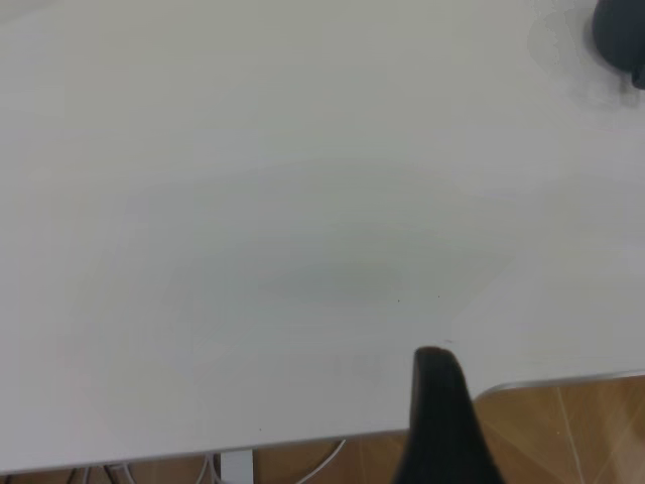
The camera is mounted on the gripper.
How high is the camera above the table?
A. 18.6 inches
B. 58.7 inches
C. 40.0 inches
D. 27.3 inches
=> A
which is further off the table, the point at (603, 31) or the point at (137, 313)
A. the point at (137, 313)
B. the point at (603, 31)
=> B
